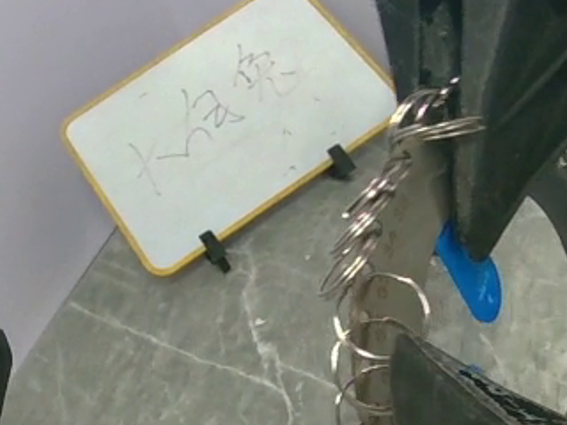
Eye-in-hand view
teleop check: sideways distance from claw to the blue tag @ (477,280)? Maybe 7.2 centimeters to the right.
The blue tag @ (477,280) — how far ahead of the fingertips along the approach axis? Roughly 4.8 centimeters.
